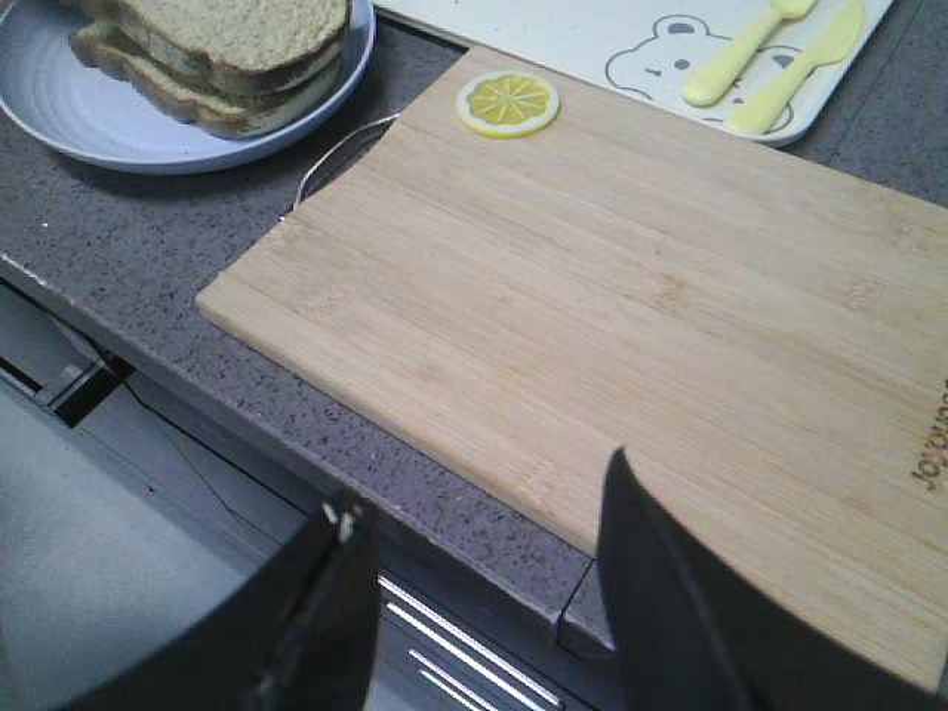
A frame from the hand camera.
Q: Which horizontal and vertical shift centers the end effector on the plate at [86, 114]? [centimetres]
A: Needs 24.0 cm left and 4.1 cm up to point at the plate at [86, 114].
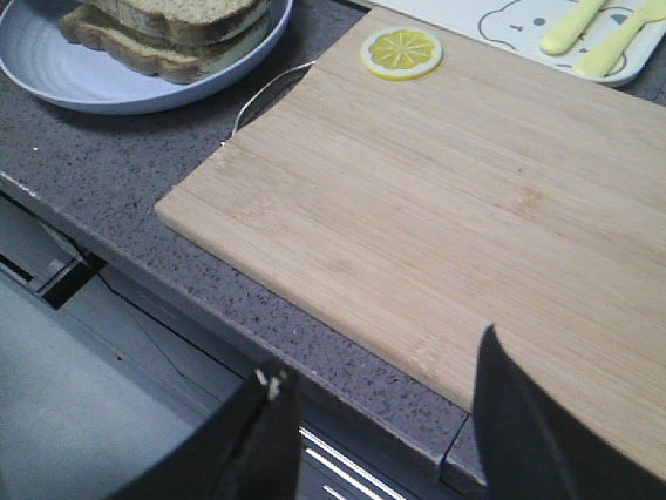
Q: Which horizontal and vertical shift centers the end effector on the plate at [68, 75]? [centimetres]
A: Needs 23.5 cm left and 3.2 cm up to point at the plate at [68, 75].
